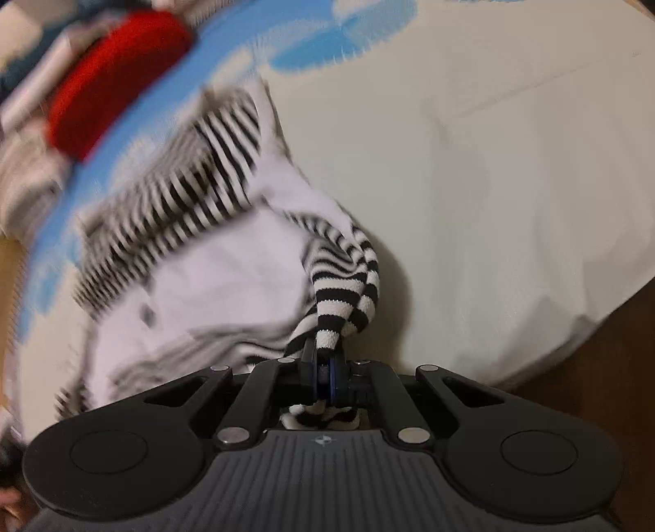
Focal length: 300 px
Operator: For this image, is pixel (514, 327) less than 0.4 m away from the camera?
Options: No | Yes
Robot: Yes
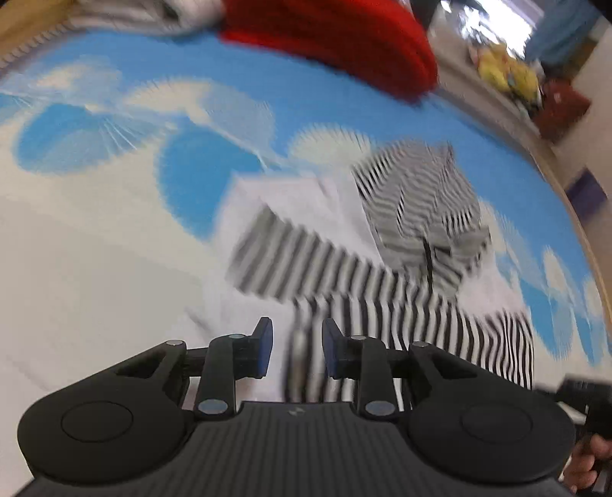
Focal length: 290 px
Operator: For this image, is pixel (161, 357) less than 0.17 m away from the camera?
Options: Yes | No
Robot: Yes
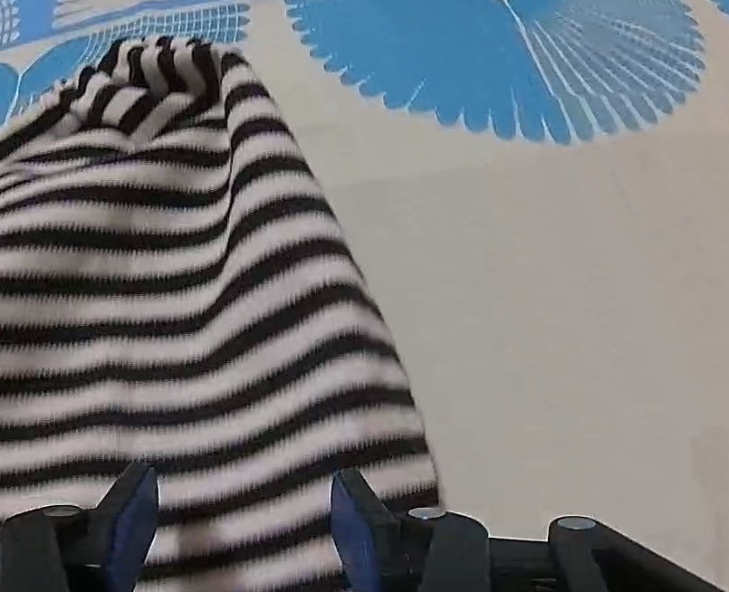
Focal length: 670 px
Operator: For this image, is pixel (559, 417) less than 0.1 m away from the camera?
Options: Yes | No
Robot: No
